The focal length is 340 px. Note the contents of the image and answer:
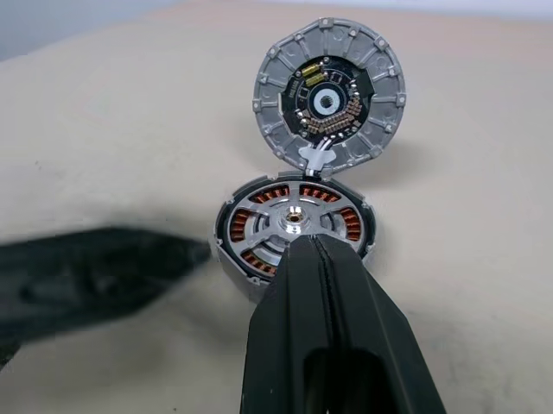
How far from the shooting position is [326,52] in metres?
0.199

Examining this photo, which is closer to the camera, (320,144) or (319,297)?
(319,297)

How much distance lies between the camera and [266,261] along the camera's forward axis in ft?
0.604

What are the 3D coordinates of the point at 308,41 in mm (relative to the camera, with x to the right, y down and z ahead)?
(21, -97, 200)

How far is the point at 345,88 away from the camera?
8.23 inches

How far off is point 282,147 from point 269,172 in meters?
0.053

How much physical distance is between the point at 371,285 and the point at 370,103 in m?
0.163

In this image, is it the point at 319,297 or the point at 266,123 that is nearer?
the point at 319,297

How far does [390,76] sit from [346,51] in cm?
2.9

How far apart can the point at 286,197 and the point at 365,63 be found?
93mm

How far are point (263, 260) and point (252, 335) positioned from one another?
117 mm

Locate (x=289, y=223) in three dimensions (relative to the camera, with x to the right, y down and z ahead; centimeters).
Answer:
(1.0, 1.0, 20.3)

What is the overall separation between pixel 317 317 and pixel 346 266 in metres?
0.015

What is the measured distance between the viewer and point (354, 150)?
0.218m

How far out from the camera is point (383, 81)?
200mm

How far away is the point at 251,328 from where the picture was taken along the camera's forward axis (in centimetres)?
7.0

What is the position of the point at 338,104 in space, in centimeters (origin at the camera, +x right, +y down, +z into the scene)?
(4.1, -6.4, 21.3)

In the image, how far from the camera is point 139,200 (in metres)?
0.264

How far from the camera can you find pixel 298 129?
0.223 meters

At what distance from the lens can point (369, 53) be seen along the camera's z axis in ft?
0.635

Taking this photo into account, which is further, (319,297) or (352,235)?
(352,235)
